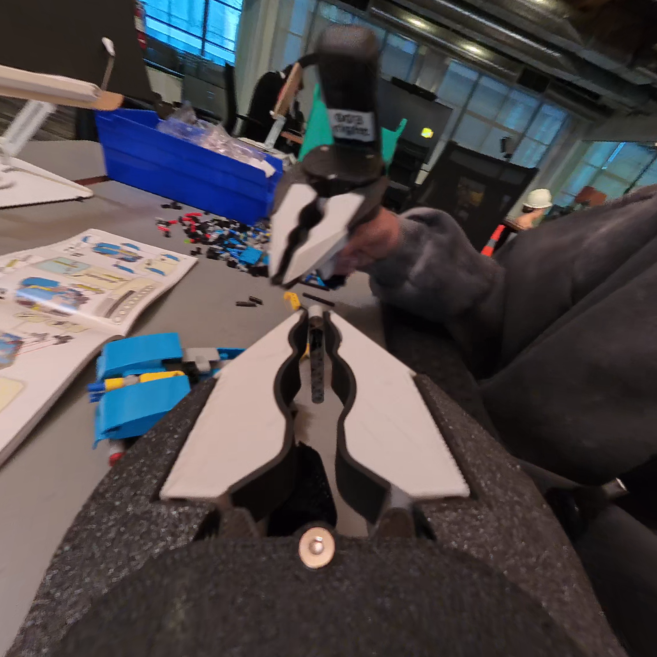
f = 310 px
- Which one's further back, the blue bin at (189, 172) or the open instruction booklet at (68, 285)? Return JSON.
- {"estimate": "blue bin"}
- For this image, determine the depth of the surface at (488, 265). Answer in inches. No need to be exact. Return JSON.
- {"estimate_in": 16}
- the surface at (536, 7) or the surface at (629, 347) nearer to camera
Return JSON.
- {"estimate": "surface at (629, 347)"}
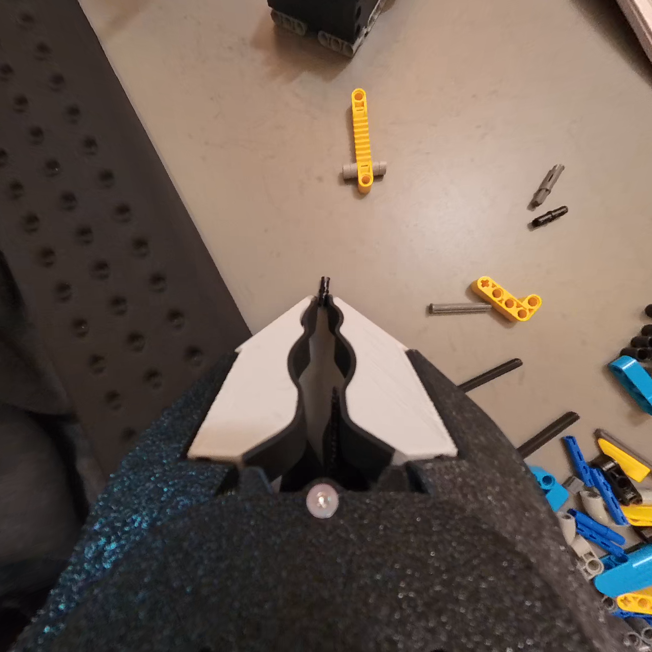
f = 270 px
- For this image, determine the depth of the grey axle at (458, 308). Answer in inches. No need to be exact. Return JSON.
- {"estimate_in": 6}
